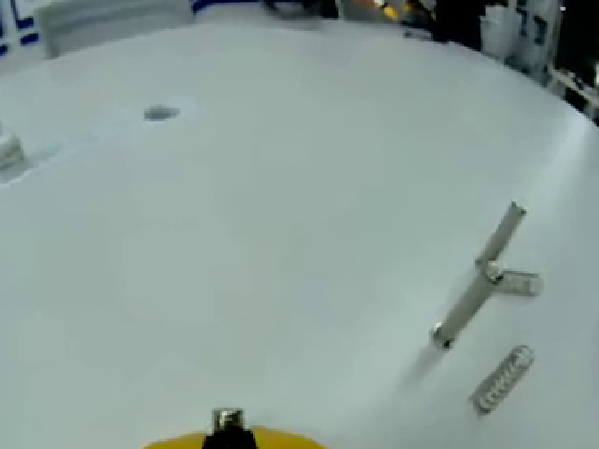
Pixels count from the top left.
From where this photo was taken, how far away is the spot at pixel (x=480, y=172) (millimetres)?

341 mm, roughly.

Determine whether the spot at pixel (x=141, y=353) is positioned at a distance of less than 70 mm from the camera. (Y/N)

N

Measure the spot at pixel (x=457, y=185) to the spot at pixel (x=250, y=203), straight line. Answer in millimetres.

~200 mm

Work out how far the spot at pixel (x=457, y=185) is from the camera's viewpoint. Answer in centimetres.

30.8 cm, roughly.

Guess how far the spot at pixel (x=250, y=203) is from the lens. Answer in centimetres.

The camera is 24.2 cm from the spot at pixel (x=250, y=203).

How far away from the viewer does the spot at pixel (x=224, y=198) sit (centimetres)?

Approximately 24.3 cm.

